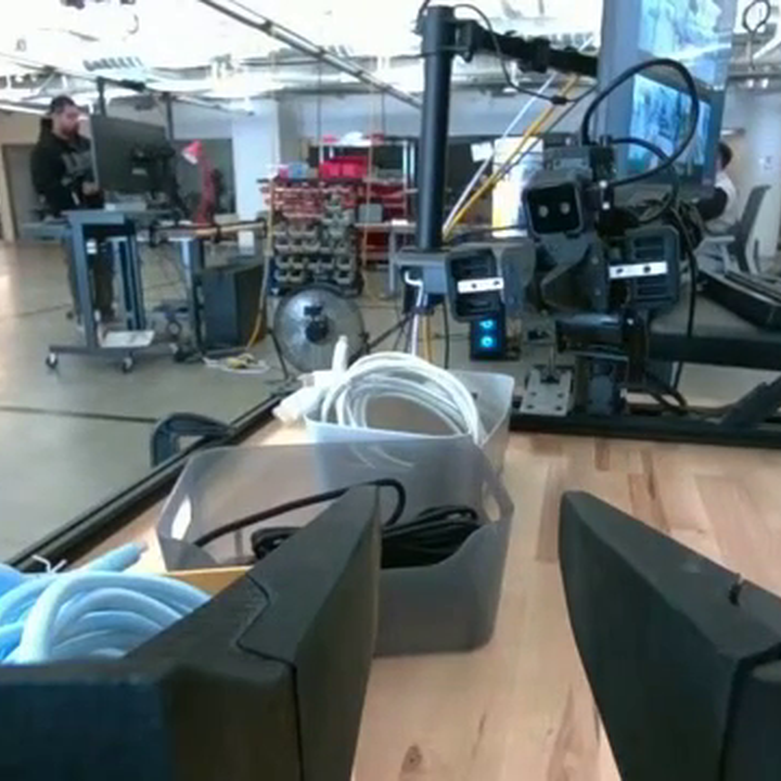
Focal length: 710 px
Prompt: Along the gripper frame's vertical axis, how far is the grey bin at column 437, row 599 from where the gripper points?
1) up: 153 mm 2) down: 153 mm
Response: 2) down: 153 mm

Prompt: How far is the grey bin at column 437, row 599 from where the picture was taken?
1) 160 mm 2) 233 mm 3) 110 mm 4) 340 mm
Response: 4) 340 mm

